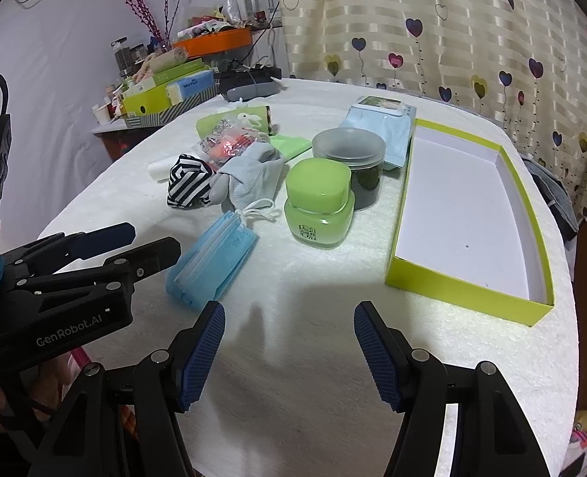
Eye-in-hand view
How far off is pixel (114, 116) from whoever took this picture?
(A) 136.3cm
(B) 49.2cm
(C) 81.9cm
C
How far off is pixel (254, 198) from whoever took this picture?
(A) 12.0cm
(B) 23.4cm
B
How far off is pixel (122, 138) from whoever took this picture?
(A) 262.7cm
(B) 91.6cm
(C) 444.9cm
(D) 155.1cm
B
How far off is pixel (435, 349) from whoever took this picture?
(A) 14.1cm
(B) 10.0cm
A
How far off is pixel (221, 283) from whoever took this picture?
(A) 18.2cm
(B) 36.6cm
A
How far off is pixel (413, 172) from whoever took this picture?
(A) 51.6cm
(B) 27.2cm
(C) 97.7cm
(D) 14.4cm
B
